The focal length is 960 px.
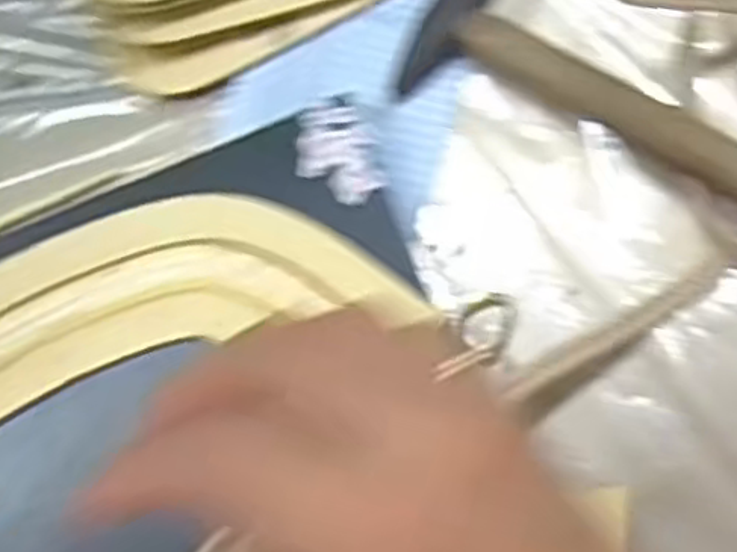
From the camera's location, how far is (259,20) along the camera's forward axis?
45.4 cm

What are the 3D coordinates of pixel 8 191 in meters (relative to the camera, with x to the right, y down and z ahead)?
(-0.159, -0.040, 0.464)

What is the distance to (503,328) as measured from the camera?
0.405 m

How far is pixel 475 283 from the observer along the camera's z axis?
0.409 meters

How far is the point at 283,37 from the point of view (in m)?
0.452

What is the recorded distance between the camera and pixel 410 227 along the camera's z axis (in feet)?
1.357

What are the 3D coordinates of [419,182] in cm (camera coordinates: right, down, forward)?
(2.3, -4.1, 41.8)

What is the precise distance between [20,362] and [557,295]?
0.220 metres

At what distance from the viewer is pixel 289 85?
44.7 cm

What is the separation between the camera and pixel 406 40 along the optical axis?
1.427 ft

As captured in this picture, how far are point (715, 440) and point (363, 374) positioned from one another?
23.2cm

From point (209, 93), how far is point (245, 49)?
0.086 feet

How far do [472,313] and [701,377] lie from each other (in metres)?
0.099

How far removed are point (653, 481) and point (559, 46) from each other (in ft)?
0.651

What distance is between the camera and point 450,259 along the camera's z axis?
1.360ft

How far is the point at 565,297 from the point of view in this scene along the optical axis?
1.325ft

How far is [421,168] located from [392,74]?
0.047 metres

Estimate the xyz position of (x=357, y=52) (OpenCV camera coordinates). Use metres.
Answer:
(-0.005, -0.103, 0.441)
